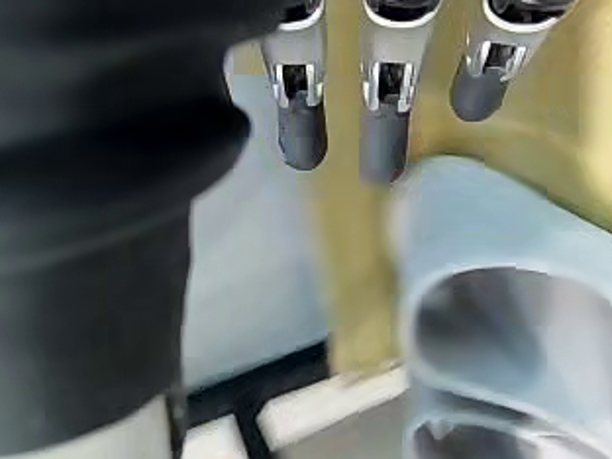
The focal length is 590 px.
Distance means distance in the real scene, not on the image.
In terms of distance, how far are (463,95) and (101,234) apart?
0.128 metres

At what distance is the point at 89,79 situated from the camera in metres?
0.044

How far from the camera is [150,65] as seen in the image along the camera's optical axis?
0.048 metres

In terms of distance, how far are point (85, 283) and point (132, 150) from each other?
1.2 centimetres

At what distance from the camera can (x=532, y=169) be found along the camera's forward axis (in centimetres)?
25.2

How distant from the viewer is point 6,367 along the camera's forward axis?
0.052 metres

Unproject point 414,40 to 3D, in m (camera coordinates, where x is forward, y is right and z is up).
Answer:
(0.126, 0.024, 0.042)

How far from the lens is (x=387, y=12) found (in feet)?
0.392

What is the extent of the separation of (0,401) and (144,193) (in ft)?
0.071

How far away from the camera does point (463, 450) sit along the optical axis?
0.338 m

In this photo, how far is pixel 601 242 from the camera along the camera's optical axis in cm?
22.1

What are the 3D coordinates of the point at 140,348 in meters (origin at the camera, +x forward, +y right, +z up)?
(0.059, -0.016, -0.011)

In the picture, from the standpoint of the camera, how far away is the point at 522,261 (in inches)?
9.17

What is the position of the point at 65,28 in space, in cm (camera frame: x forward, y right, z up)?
(4.1, -1.7, 1.4)

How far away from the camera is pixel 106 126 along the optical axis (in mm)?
48

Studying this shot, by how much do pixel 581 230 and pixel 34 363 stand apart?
0.723 ft
